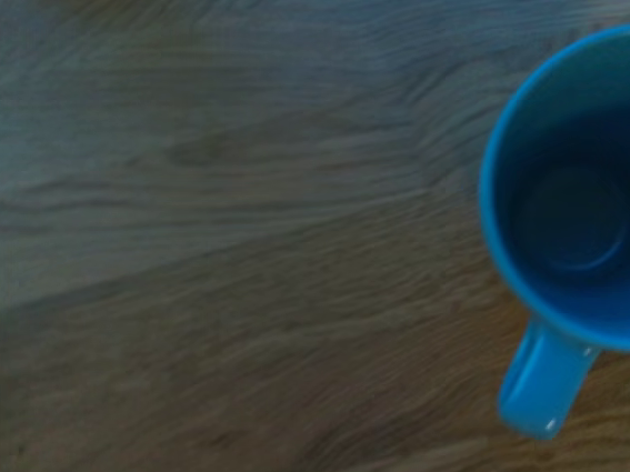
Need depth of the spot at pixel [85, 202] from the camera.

It's roughly 33.2 centimeters from the lens.

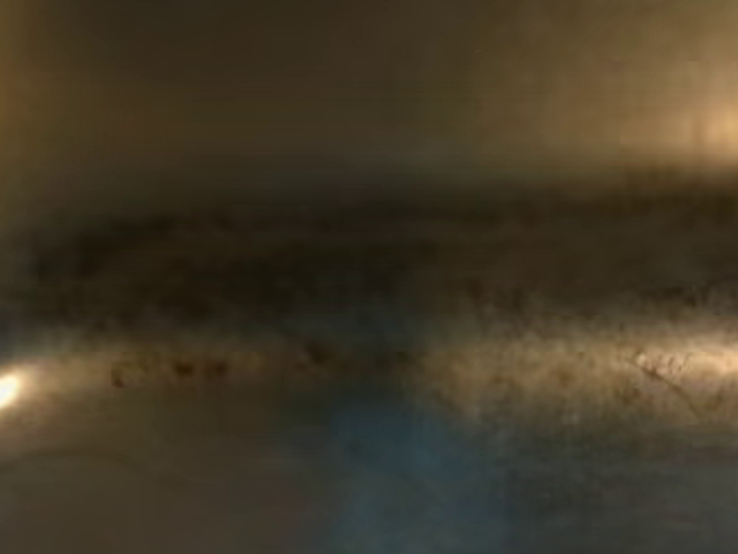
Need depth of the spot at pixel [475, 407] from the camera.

It's roughly 19.3 centimeters from the lens.

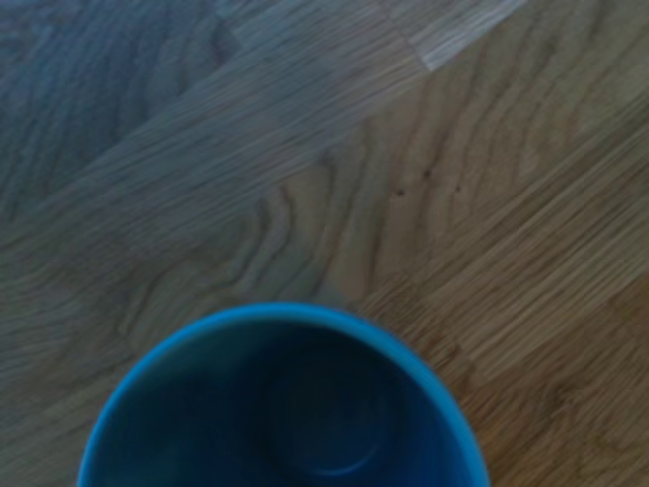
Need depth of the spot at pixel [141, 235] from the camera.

It's roughly 24.3 centimeters from the lens.

